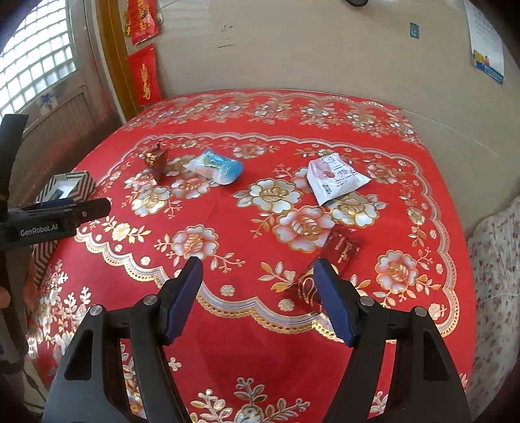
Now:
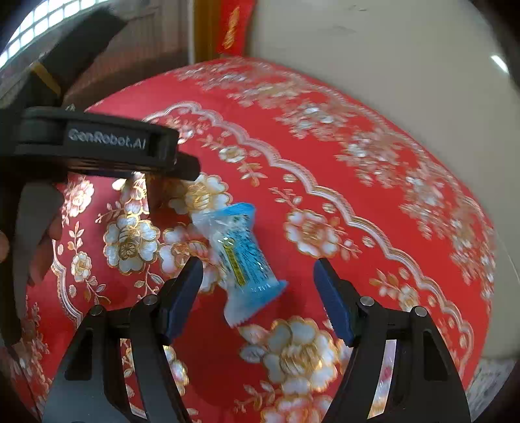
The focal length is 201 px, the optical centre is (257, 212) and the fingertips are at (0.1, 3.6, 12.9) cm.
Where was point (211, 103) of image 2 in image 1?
[161, 131]
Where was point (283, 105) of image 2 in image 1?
[206, 113]
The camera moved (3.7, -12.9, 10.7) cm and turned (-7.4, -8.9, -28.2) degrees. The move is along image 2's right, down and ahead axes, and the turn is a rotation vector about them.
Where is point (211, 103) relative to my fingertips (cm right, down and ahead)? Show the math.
Match in image 1: (161, 131)
Lens distortion: too large to triangulate
Estimated depth ≈ 27.4 cm
Right of the camera ≈ -7.2 cm
Down from the camera ≈ -16.9 cm
Offset = (right, down, depth) - fingertips = (-7.2, -16.9, 27.4) - (0.1, 3.6, 12.9) = (-7.3, -20.5, 14.5) cm
Between the fingers? no
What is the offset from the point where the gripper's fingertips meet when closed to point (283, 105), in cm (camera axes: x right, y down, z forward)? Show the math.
Match in image 1: (206, 113)
Lens distortion: too large to triangulate
Estimated depth ≈ 28.6 cm
Right of the camera ≈ 4.1 cm
Down from the camera ≈ -17.1 cm
Offset = (right, down, depth) - fingertips = (4.1, -17.1, 28.6) - (0.1, 3.6, 12.9) = (4.0, -20.7, 15.7) cm
Between the fingers? no
